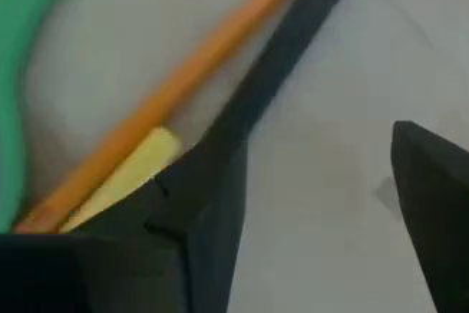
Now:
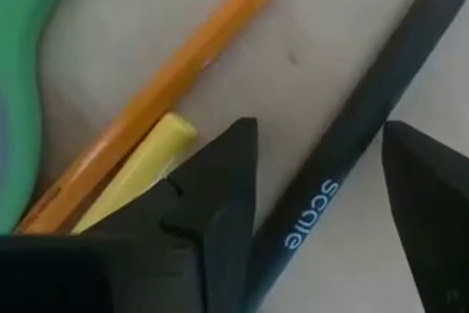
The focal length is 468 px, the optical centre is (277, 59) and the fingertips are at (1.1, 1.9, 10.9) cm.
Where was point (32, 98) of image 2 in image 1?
[17, 123]
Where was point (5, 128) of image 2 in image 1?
out of view
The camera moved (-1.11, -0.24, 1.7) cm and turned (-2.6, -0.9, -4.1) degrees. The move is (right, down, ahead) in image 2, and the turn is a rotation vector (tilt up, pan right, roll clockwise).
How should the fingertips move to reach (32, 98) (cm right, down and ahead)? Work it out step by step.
Same point in image 1: (17, 123)
Lens distortion: small
With the camera's turn undone = (17, 123) rotated by (2.6, 0.9, 4.1) degrees = (25, 83)
Parallax in y = 83 - 98 = -15 px
Pixels from centre = 83 - 59 = 24 px
Depth = (focal length * move down - pixels from centre * move ahead) / parallax = (468 * (-0.24) - 24 * 1.7) / (-15) = (-112.32 - 40.8) / (-15) = -153.12 / (-15) = 10.2 cm
Right of the camera = (x - centre x) * depth / focal length = (32 - 277) * 10.2 / 468 = -5.3 cm
Down from the camera = (y - centre y) * depth / focal length = (98 - 59) * 10.2 / 468 = 0.8 cm
From the fingertips = (right, down, depth) - fingertips = (-5.3, 0.8, 10.2) - (1.1, 1.9, 10.9) = (-6.4, -1.1, -0.7) cm
Between the fingers? no
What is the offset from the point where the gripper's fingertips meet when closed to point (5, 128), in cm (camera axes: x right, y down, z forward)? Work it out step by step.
Same point in image 1: out of view, so can't triangulate
Estimated depth ≈ 9.5 cm
Right of the camera = (x - centre x) * depth / focal length = (5 - 277) * 9.5 / 468 = -5.5 cm
Down from the camera = (y - centre y) * depth / focal length = (128 - 59) * 9.5 / 468 = 1.4 cm
From the fingertips = (right, down, depth) - fingertips = (-5.5, 1.4, 9.5) - (1.1, 1.9, 10.9) = (-6.6, -0.5, -1.4) cm
Between the fingers? no
